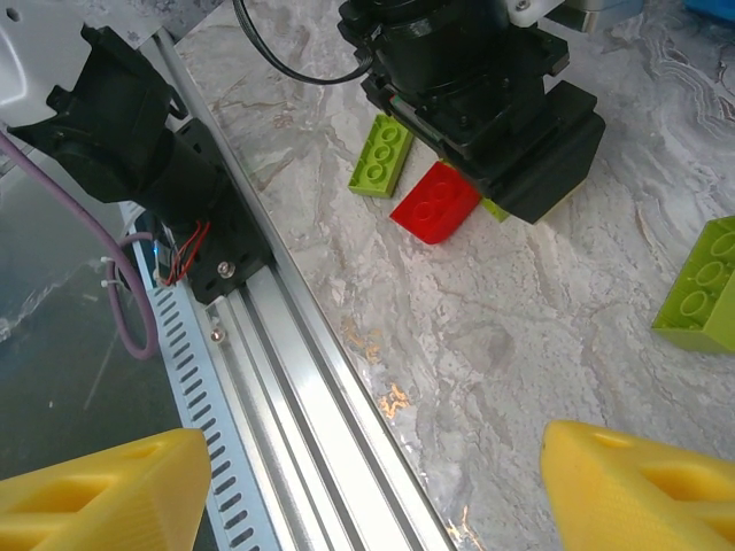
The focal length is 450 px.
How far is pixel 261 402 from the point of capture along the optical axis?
300 millimetres

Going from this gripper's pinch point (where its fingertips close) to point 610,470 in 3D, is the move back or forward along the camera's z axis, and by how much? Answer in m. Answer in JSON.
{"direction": "back", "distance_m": 0.025}

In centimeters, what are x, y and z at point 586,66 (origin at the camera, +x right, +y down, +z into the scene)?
(14.3, -13.9, 29.3)

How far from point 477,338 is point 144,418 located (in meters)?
0.26

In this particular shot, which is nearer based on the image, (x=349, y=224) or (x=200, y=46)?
(x=349, y=224)

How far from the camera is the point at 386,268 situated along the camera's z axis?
0.978 feet

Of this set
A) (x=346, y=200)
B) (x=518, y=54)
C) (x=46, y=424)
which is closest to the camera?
(x=518, y=54)

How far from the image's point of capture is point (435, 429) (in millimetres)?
247

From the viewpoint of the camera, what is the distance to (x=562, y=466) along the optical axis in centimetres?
8.4

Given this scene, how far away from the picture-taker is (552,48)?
0.588 feet

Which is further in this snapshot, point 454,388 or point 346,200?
point 346,200

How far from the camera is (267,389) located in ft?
0.99

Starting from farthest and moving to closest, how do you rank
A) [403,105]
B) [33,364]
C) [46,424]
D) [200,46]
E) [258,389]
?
[200,46], [33,364], [46,424], [258,389], [403,105]

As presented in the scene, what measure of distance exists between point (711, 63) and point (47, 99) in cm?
37.8

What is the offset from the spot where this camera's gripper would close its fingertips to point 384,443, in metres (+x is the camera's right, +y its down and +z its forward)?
(0.008, 0.061, 0.164)

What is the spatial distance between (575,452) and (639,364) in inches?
6.75

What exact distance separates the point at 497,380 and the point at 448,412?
0.107 ft

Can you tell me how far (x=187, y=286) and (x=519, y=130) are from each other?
28.7 cm

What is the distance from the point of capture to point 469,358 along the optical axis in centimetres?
25.4

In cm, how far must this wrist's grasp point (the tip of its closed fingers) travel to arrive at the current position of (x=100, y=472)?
5.0

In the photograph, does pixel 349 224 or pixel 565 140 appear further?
pixel 349 224

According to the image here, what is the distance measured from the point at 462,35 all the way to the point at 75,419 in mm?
398

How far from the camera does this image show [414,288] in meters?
0.28

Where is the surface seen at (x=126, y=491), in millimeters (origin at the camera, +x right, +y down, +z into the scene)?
(-36, 32, 65)

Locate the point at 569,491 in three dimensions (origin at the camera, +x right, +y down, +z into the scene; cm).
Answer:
(3.7, 4.0, 8.2)

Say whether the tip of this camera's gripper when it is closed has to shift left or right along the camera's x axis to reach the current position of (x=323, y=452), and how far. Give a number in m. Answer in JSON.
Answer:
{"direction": "left", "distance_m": 0.029}

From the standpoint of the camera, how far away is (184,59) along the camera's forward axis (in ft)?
1.66
